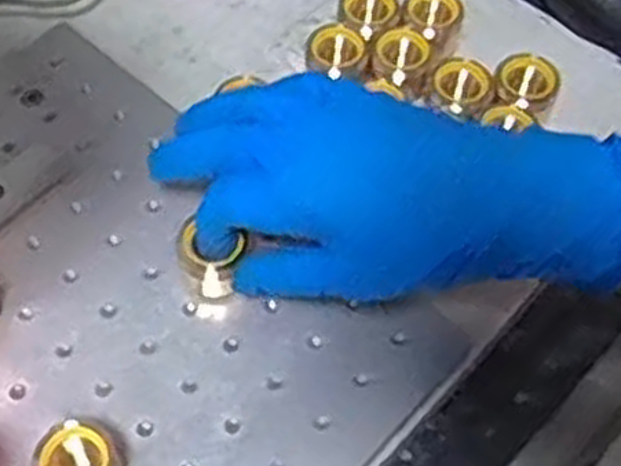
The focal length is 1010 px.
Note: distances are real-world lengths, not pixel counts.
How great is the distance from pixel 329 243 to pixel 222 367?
78 millimetres

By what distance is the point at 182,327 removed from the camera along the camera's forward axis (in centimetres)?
43.1

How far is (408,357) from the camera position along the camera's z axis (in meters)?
0.432

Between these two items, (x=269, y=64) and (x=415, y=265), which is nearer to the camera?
(x=415, y=265)

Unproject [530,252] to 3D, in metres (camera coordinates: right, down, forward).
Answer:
(0.078, 0.007, 0.360)

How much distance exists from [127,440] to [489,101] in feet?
0.748

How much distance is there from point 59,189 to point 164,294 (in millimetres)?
76

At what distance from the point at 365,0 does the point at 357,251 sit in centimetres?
17.8

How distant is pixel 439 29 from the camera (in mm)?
509

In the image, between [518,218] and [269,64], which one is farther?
[269,64]

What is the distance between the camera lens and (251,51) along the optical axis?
51.9cm

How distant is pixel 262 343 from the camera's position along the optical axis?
16.91 inches

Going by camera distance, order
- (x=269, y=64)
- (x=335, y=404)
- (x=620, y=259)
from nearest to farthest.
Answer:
1. (x=620, y=259)
2. (x=335, y=404)
3. (x=269, y=64)

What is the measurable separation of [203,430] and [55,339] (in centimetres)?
7.5

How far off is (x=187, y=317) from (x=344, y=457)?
0.088 metres

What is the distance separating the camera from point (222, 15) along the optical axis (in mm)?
532

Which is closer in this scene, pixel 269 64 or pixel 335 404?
pixel 335 404

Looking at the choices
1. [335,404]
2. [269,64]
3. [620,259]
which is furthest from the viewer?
[269,64]

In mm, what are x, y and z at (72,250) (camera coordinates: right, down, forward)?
(-107, 8, 449)

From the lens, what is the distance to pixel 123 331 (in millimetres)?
429

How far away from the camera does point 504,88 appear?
0.481m

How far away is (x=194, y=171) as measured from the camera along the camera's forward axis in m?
0.423

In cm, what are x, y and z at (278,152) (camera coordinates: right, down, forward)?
(-1.3, -3.2, 39.3)
